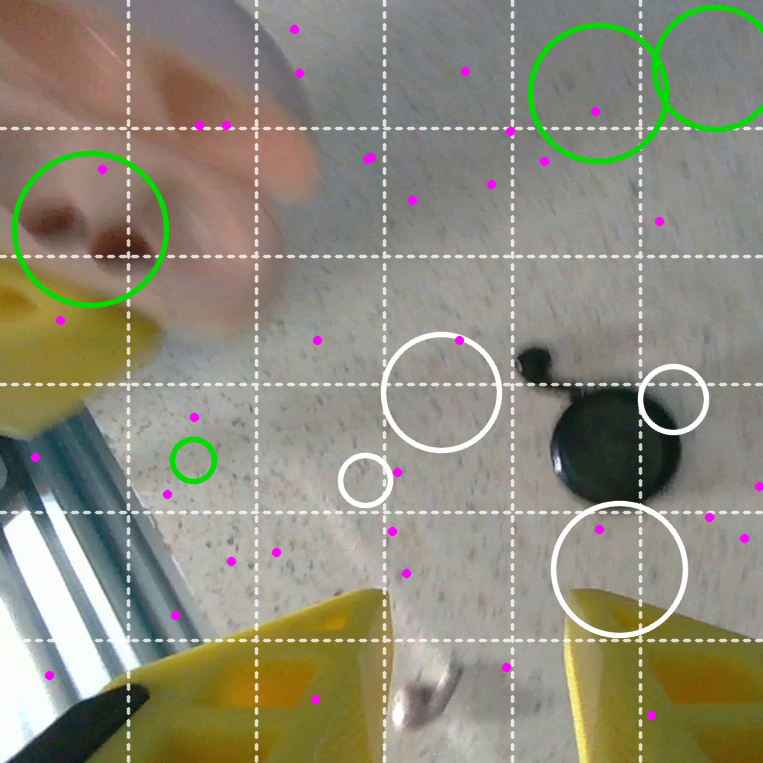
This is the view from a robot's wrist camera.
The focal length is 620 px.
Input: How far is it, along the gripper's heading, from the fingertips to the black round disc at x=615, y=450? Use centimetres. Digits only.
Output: 13
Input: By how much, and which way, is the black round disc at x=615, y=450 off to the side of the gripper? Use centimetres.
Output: right: 5
